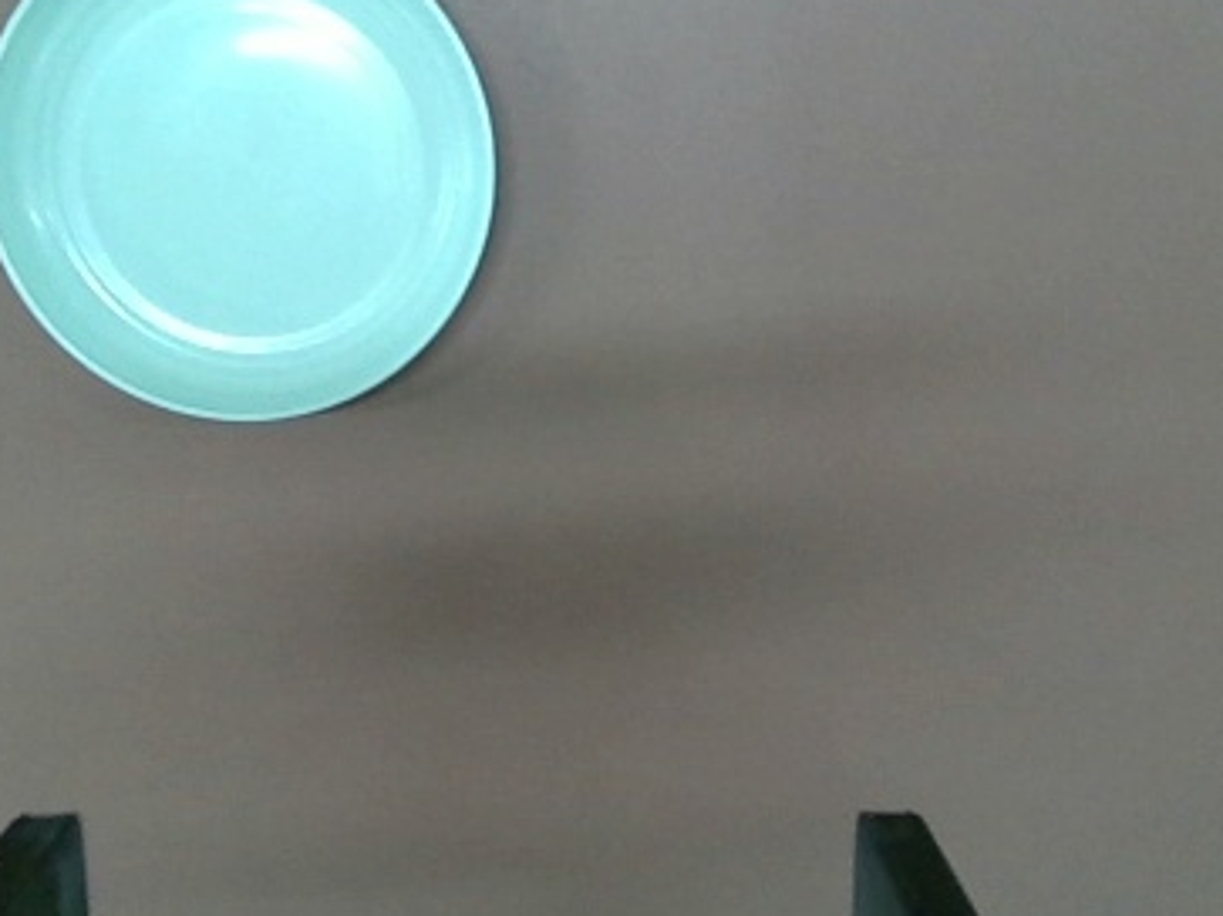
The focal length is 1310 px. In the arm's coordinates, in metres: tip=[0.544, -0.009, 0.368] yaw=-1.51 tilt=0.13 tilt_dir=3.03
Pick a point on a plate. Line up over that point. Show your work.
Plate: at (234, 133)
Going straight down, the gripper lands at: (551, 300)
Gap right in the picture ≈ -0.123 m
Gap up in the picture ≈ 0.070 m
Picture right, in the arm's axes = (cos(yaw), sin(yaw)) = (cos(-1.51), sin(-1.51)) = (0.061, -0.998)
Picture up, in the arm's axes = (-sin(yaw), cos(yaw)) = (0.998, 0.061)
Move = gap right × picture right + gap up × picture up = -0.123 × (0.061, -0.998) + 0.070 × (0.998, 0.061) = (0.062, 0.127) m
Goal = tip + move = (0.544, -0.009) + (0.062, 0.127) = (0.606, 0.118) m
Length of the move = √(0.062² + 0.127²) = 0.141 m
Lined up already (within 0.02 m)? 0.141 ≥ 0.02, so no
